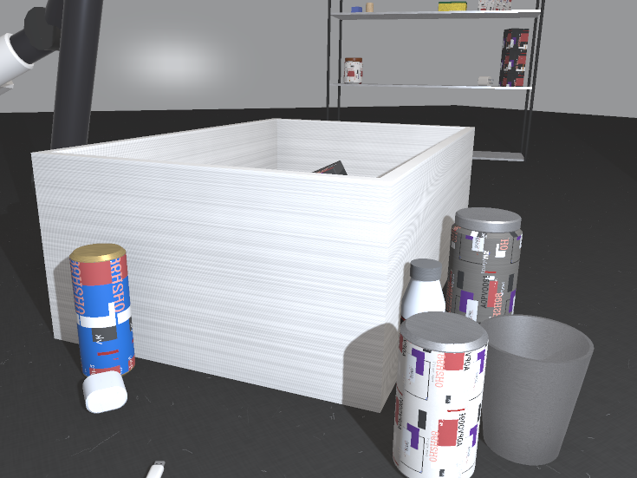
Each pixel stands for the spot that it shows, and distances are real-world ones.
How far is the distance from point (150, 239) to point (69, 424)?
187mm

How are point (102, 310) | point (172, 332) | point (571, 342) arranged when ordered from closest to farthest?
point (571, 342)
point (102, 310)
point (172, 332)

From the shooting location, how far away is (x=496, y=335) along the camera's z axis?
1.638 feet

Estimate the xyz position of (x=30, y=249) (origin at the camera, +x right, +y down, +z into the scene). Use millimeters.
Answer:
(-513, 18, 1000)

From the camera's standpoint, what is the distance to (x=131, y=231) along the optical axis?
0.583 metres

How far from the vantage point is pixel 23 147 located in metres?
2.335

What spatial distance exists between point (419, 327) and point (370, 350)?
10.1 centimetres

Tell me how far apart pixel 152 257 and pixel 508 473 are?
38.9cm

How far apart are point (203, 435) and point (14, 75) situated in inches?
29.34

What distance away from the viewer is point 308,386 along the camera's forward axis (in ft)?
1.806

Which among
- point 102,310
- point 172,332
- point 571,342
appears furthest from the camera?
point 172,332

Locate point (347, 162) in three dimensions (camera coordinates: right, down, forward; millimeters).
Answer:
(56, -149, 1095)

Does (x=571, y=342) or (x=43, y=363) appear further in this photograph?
(x=43, y=363)

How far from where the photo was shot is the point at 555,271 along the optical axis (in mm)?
925

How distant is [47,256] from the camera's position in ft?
2.090

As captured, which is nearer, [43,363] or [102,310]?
[102,310]

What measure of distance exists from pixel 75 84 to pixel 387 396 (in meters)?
0.620

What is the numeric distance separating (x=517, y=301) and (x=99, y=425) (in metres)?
0.568

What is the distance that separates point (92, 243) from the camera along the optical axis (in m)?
0.607

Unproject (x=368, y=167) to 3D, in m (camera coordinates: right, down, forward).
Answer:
(0.097, -0.137, 1.082)

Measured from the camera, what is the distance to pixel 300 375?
551mm

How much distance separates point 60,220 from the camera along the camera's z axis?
61.6cm
